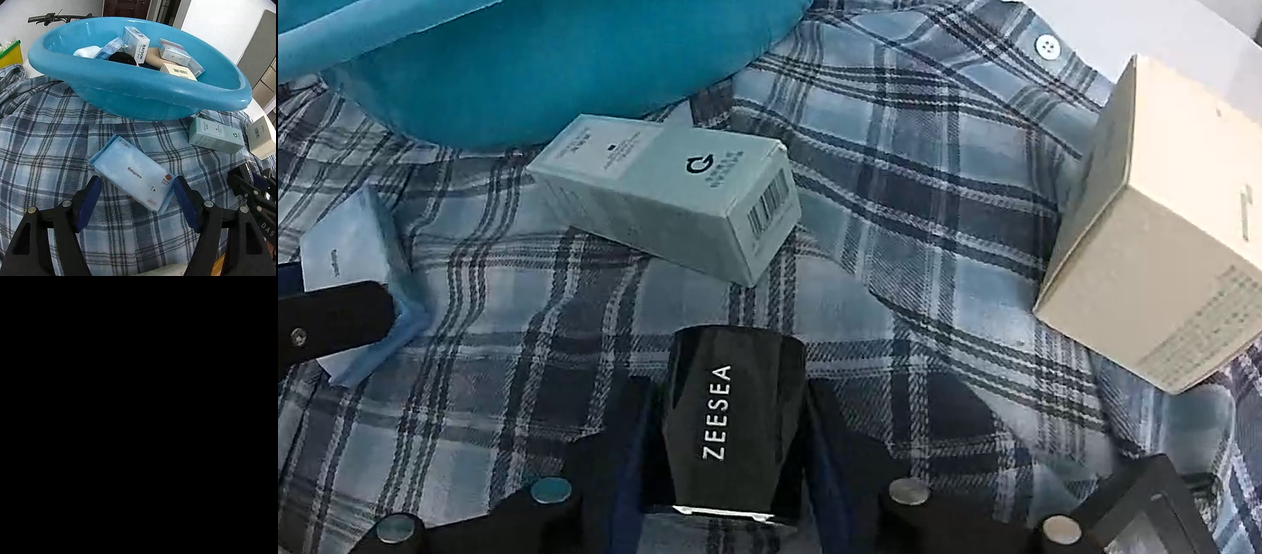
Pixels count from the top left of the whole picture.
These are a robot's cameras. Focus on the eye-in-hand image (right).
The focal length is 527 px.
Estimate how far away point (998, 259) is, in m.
0.146
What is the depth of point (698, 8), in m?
0.152
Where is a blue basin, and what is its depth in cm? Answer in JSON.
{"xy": [552, 25], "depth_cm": 13.3}
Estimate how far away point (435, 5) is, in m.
0.095
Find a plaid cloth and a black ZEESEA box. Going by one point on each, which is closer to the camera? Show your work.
Plaid cloth: pixel (911, 162), depth ~ 17.4 cm
Black ZEESEA box: pixel (733, 429), depth ~ 9.6 cm
Compare the depths: 9.6 < 17.4
Closer: black ZEESEA box
